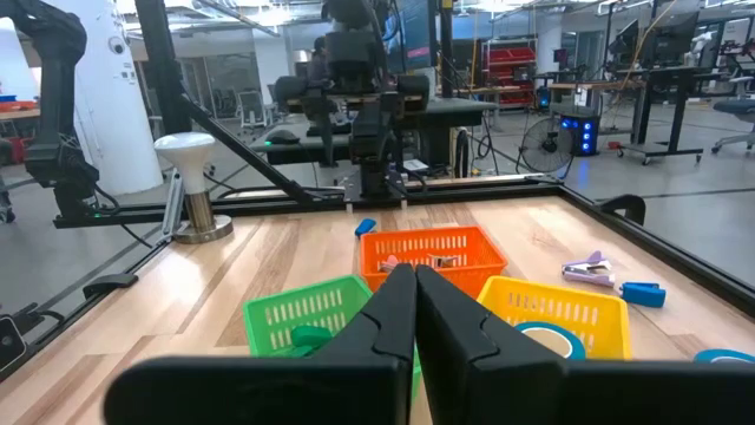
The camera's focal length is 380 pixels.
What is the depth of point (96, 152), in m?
3.191
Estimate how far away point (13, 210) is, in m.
3.536
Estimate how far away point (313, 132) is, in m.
1.229
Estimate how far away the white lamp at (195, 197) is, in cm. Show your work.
Real size ≈ 18.0 cm
Endpoints: (182, 134), (205, 242)
Size in pixels = √((205 − 182)² + (242 − 134)²) = 110 px
Depth = focal length × real size ÷ size in pixels = 380 × 18.0 ÷ 110 = 62.2 cm
